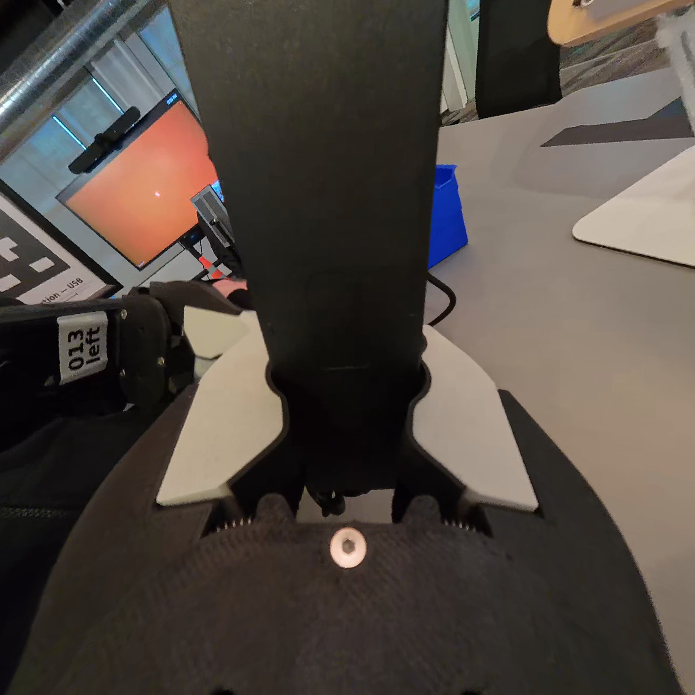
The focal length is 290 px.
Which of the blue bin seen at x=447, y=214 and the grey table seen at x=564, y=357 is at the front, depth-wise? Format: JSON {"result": "grey table"}
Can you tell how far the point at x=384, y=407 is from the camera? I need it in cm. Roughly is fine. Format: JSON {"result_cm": 10}
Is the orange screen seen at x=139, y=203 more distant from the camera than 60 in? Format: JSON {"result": true}
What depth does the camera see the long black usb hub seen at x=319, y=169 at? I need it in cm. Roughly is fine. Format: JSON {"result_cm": 6}
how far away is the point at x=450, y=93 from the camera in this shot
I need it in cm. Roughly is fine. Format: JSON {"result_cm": 425}
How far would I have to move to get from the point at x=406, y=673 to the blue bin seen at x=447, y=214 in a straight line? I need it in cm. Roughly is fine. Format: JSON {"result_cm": 42}
